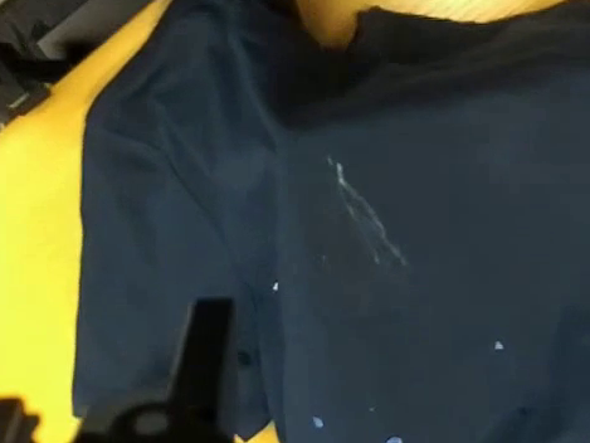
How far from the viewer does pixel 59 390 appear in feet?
2.00

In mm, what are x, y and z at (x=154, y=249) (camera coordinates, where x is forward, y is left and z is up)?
(545, 82, -17)

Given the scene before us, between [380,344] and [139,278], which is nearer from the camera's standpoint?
[380,344]

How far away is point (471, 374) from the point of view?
1.404 feet

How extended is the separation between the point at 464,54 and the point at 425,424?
19.3 cm

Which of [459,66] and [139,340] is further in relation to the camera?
[139,340]

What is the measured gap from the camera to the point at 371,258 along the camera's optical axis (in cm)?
41.7

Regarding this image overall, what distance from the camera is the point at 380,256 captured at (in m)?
0.42

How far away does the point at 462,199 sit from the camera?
16.16 inches

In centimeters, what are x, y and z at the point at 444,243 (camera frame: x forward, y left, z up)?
(41.5, -6.8, -1.0)

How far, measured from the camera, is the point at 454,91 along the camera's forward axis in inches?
16.13

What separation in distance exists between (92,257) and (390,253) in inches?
8.88

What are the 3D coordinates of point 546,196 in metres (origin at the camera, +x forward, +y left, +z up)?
(0.410, -0.113, 0.011)

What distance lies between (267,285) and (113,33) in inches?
8.30

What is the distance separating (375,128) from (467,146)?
4.1 centimetres

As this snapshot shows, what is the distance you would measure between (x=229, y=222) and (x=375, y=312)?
10.1 cm

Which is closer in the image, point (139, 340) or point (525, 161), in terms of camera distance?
point (525, 161)

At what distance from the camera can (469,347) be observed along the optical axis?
42.5 centimetres

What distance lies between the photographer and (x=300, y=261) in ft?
1.38

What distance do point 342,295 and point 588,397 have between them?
0.13m

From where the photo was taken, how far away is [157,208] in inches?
20.98
